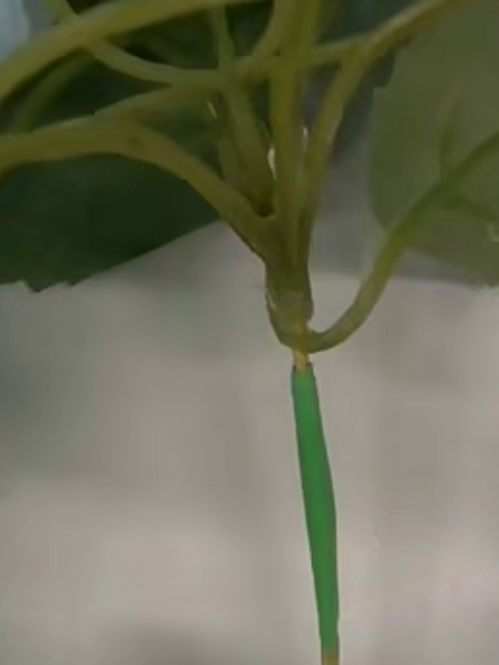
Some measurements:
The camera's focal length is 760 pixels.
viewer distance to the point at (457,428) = 11.8 centimetres.
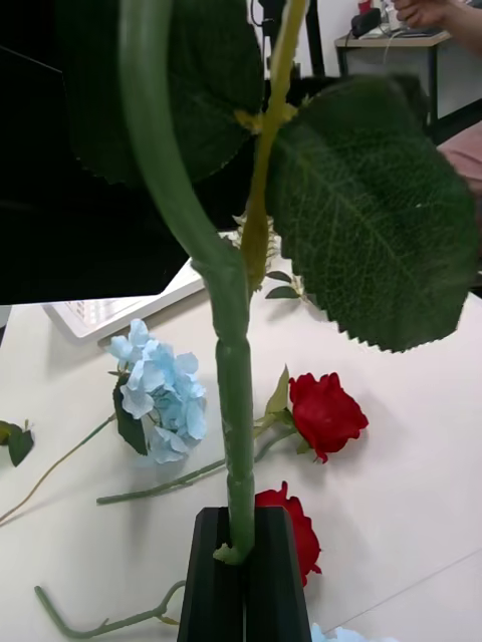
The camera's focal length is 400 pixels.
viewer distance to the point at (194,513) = 40.5 centimetres.
